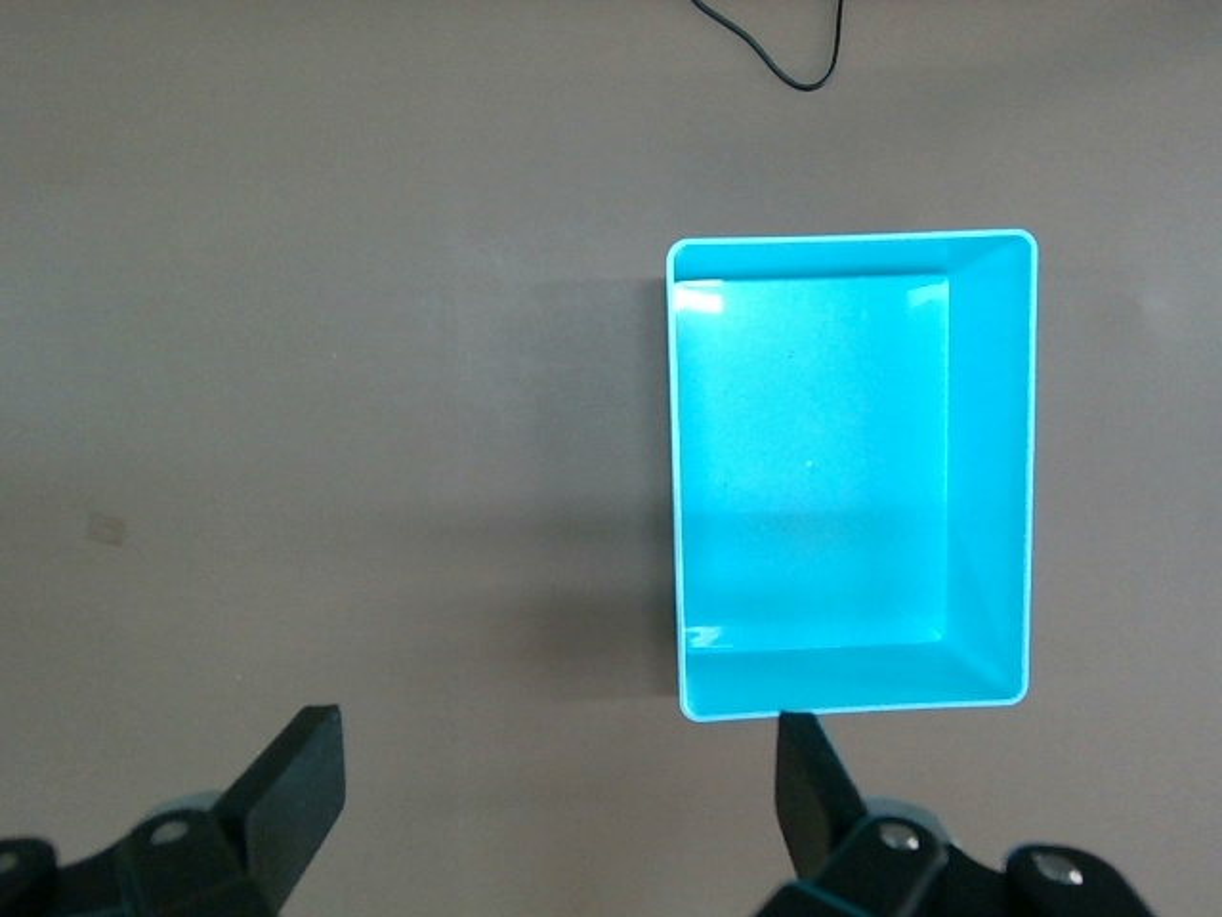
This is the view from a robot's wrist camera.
> Is the blue box's width under 17 cm?
No
